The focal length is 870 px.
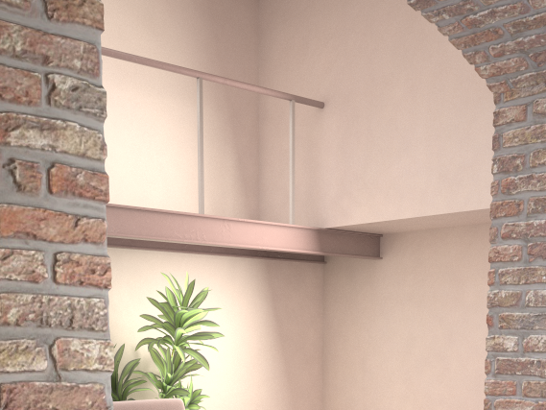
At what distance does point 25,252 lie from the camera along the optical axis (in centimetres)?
162

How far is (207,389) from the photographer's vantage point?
7.18 meters

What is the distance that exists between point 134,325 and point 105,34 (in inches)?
83.8

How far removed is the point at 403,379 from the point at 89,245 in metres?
5.93

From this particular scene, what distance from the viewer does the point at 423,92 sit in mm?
6600

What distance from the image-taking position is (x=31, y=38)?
1.69m

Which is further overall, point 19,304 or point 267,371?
point 267,371

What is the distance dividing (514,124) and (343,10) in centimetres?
430

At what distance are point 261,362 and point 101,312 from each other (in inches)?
236

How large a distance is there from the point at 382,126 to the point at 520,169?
3.76 meters

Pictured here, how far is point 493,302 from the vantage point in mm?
3145

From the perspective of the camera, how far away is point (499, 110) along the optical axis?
3.24m

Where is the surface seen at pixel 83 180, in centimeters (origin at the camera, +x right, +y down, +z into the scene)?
(-35, -4, 172)

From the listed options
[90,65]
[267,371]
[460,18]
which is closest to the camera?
[90,65]

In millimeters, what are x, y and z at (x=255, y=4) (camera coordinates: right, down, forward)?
(-134, -1608, 8107)

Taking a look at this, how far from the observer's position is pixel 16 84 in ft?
5.45

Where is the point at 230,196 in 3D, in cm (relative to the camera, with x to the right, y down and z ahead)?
(-36, -6, 770)

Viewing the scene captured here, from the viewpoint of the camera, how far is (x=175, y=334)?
6263 millimetres

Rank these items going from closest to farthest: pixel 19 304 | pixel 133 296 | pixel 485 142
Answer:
pixel 19 304
pixel 485 142
pixel 133 296

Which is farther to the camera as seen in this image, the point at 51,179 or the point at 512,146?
the point at 512,146

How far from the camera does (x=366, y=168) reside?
6.95 m

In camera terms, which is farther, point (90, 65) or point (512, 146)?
point (512, 146)

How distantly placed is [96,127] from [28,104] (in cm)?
14
